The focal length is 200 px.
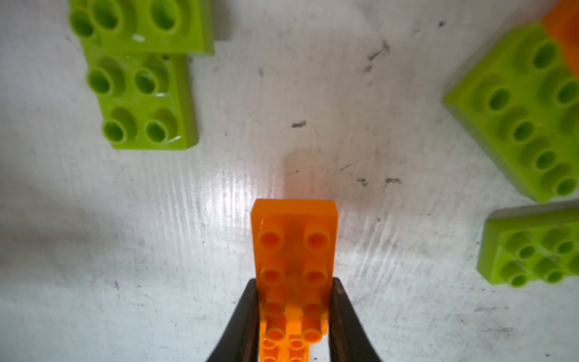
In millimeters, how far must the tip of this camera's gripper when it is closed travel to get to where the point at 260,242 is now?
36

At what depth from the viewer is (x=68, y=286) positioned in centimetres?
12.4

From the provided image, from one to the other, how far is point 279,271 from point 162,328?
4.56 inches

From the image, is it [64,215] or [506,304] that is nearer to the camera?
[64,215]

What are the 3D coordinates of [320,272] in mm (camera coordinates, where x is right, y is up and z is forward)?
(12, -36, 84)

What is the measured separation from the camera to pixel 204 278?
12.3cm

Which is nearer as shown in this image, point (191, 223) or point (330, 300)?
point (330, 300)

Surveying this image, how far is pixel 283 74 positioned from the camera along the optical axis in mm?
88

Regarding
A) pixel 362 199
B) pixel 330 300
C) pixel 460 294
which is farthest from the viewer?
pixel 460 294

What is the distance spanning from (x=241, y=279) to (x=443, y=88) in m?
0.140

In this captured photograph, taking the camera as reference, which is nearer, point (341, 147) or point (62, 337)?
point (341, 147)

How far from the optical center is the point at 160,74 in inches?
3.06

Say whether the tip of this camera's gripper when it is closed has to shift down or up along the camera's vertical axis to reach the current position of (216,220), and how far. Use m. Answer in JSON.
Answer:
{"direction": "up", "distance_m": 0.029}

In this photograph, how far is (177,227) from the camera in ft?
0.365

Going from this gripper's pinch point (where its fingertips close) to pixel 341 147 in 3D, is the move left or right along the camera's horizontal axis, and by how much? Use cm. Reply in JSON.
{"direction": "right", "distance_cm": 2.4}

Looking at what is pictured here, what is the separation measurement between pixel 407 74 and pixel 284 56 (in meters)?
0.054

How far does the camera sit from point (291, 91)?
9.0 cm

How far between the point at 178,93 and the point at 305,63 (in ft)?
0.176

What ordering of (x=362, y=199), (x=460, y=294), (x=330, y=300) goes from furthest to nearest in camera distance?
1. (x=460, y=294)
2. (x=362, y=199)
3. (x=330, y=300)

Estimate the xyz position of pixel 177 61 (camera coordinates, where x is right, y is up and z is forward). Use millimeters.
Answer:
(-45, 43, 81)

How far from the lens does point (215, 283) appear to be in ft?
0.406

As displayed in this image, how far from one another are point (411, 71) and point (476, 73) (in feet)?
0.075

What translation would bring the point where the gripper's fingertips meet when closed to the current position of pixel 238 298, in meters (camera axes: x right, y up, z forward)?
(-0.034, -0.020, 0.033)

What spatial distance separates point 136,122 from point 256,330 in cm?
9.6

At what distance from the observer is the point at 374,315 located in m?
0.134

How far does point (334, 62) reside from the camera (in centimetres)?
8.6

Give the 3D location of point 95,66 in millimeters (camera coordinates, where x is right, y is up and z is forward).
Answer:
(-75, 40, 78)
